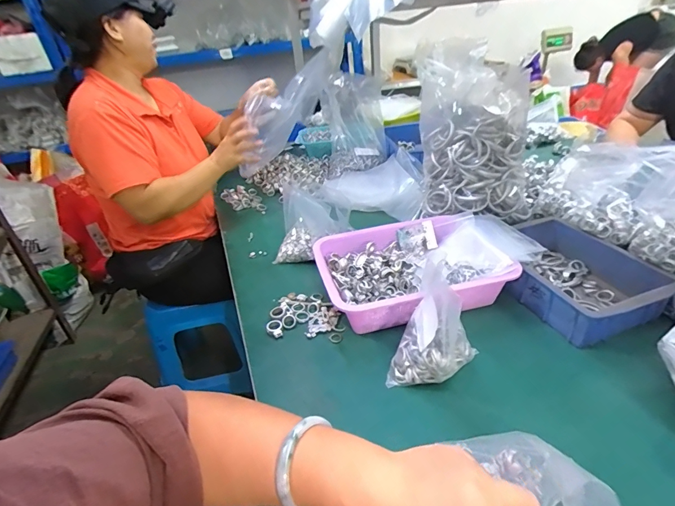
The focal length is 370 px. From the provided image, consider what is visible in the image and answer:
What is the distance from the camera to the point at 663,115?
3.469ft

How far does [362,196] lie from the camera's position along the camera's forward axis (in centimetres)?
98.3

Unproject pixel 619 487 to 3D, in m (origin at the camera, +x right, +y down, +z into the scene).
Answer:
(0.289, 0.240, 0.382)

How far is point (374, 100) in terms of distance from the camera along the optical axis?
3.909 ft

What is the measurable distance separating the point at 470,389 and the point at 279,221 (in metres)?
0.594

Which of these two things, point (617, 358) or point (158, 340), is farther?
point (158, 340)

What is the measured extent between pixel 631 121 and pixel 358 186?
32.55 inches

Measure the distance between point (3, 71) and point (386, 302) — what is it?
2250mm

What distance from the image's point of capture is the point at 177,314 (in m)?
1.067

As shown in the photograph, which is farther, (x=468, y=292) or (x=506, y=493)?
(x=468, y=292)

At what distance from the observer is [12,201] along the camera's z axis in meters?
1.324

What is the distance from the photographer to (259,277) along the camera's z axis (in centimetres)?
73.2

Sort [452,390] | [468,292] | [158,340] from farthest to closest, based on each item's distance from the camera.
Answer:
[158,340] → [468,292] → [452,390]

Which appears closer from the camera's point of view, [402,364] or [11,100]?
[402,364]

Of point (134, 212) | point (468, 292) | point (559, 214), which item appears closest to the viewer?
point (468, 292)

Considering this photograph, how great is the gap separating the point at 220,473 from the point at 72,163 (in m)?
2.364

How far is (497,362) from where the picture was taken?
1.713ft

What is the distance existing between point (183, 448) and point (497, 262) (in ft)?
1.668

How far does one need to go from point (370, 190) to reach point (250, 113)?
1.186ft

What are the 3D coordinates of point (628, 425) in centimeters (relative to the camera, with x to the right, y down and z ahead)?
(34.0, 20.1, 43.5)

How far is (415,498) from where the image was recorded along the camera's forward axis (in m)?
0.230

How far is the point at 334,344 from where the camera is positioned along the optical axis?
57.2cm

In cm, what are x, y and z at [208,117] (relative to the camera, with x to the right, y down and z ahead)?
(-37.1, -39.0, 107.1)
